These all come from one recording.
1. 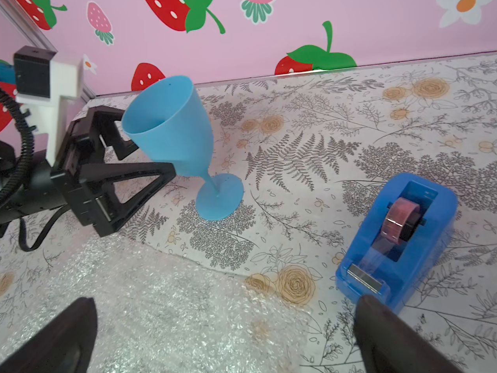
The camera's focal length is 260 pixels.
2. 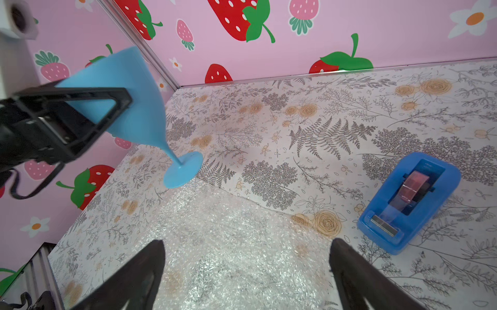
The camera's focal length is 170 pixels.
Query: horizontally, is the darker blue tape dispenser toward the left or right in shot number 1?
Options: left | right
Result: right
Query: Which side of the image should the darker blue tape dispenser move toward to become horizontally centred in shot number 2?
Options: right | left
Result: left
